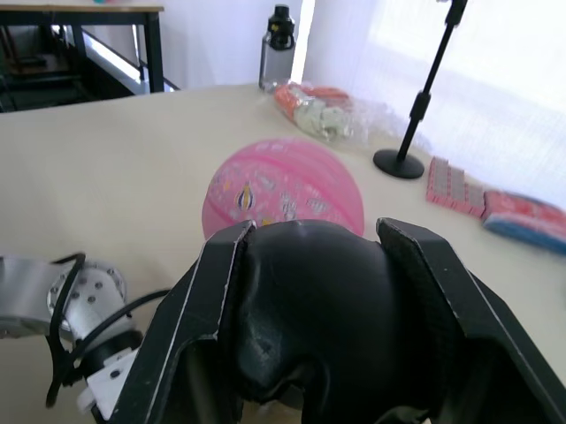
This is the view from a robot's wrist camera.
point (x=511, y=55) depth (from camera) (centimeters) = 63.6
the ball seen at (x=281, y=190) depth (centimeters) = 30.8
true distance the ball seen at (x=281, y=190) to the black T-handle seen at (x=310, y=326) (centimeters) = 24.9
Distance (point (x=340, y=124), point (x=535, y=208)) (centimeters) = 36.8
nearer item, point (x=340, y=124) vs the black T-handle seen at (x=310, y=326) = black T-handle seen at (x=310, y=326)
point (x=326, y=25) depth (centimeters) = 94.2
